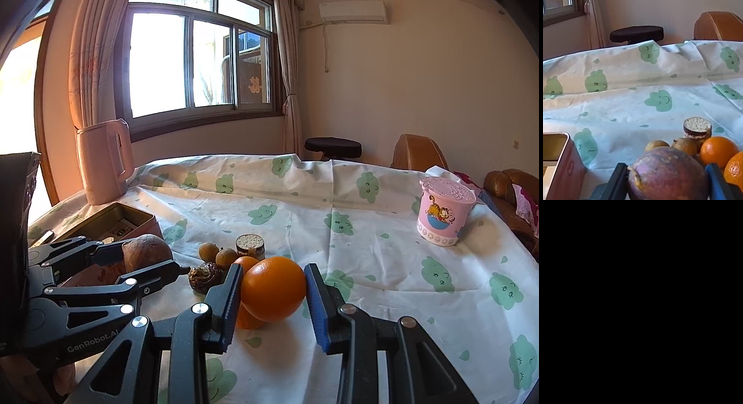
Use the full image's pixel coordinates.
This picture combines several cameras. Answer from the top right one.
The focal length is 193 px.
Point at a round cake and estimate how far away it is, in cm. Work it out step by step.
Location: (697, 127)
Edges: (683, 124), (711, 133)
Size in the image = √((711 − 683)² + (133 − 124)²) = 29 px
Physical size ≈ 3.3 cm
Distance = focal length × physical size / size in the image = 193 × 3.3 / 29 = 22.0 cm
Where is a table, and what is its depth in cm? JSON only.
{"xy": [641, 98], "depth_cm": 32.0}
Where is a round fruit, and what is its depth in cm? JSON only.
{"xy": [668, 187], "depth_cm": 9.0}
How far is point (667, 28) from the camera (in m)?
2.275
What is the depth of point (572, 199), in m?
0.149
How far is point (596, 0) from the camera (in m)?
1.867
